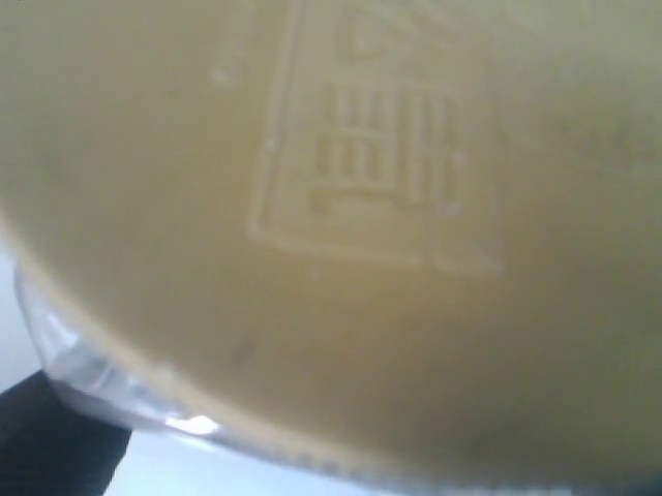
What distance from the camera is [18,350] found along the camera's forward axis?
196mm

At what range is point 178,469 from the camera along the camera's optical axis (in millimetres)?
178

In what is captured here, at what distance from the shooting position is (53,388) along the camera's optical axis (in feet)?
0.291

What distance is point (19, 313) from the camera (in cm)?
20.4

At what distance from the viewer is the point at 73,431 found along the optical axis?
3.62 inches

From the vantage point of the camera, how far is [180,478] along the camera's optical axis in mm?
177

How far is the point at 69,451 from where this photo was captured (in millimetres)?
91

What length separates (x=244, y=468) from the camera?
17.8cm

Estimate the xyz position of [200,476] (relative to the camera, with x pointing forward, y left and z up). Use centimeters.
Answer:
(17.8, 4.5, -8.7)

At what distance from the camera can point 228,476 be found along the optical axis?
17.7 centimetres

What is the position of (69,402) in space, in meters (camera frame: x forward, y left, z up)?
(0.091, 0.046, -0.031)
